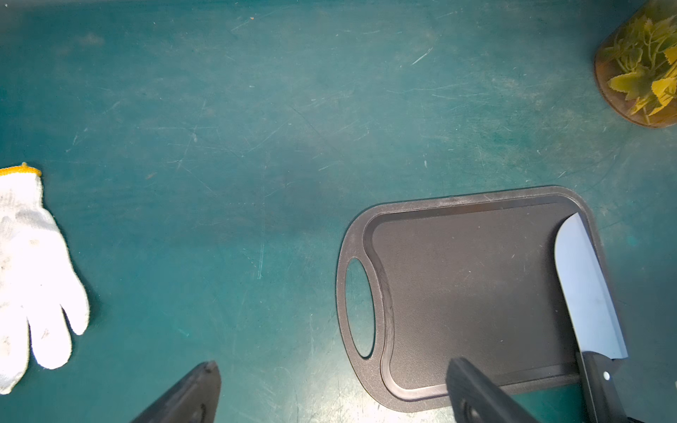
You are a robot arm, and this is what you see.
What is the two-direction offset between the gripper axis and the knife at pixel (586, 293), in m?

You'd move 0.284 metres to the right and 0.097 metres down.

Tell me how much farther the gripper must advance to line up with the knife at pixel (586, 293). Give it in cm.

14.3 centimetres from the fingertips.

